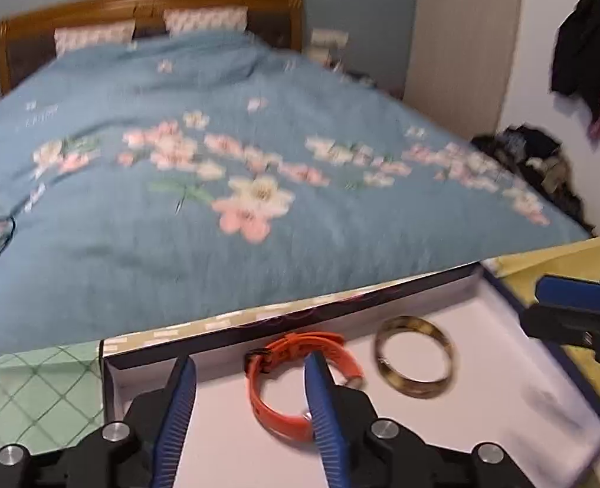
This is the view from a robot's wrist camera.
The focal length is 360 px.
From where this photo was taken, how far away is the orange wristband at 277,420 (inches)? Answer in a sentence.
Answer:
The orange wristband at 277,420 sits 6.6 in from the camera.
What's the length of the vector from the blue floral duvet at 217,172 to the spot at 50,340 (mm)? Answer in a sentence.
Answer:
Measured in 3D, the distance from the blue floral duvet at 217,172 to the spot at 50,340 is 340 mm.
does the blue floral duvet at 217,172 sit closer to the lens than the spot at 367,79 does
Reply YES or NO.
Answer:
YES
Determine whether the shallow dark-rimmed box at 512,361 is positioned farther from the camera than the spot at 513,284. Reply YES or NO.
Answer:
NO
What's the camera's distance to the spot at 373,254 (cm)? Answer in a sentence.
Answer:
The camera is separated from the spot at 373,254 by 44.9 cm.
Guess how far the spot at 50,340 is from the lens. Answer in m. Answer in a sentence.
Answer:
The spot at 50,340 appears at a camera distance of 0.274 m.
